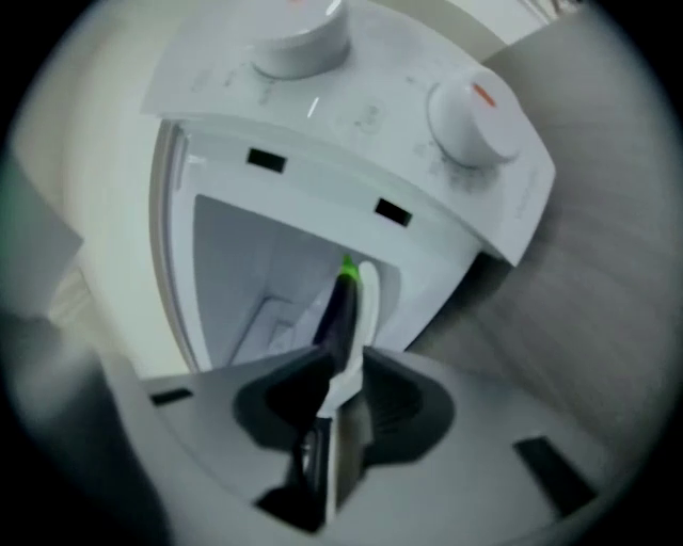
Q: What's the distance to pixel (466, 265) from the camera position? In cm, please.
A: Around 10.3 cm.
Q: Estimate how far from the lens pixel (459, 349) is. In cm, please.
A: Around 10.4 cm.
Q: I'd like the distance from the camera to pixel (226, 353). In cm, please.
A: Around 20.4 cm.
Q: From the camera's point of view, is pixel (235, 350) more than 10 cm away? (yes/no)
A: Yes.
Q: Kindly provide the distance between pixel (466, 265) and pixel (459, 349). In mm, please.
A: Around 67 mm.
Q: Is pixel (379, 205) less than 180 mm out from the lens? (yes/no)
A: Yes.
